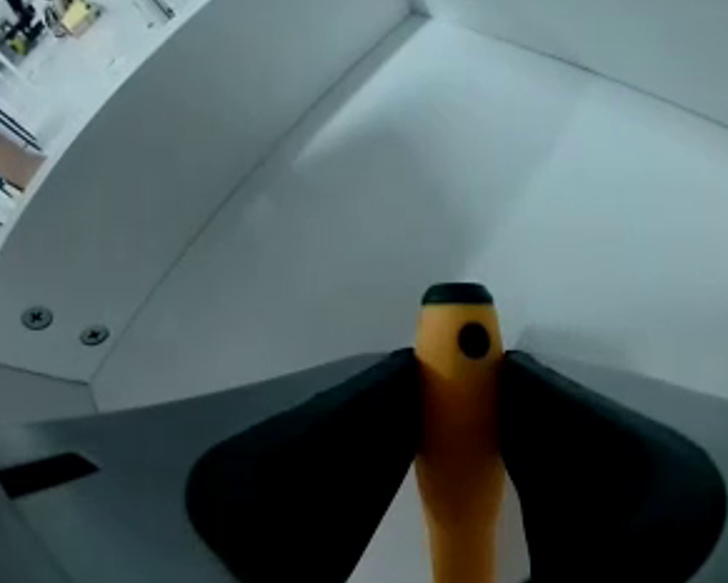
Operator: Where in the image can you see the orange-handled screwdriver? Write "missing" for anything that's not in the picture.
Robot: column 456, row 454
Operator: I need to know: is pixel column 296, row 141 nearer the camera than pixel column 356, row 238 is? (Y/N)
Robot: N
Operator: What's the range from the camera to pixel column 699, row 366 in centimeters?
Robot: Its depth is about 9.3 centimetres.
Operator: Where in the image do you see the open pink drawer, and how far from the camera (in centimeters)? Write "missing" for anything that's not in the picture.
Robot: missing
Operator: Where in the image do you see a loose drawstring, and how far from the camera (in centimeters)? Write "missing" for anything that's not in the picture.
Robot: missing
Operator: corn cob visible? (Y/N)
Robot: N
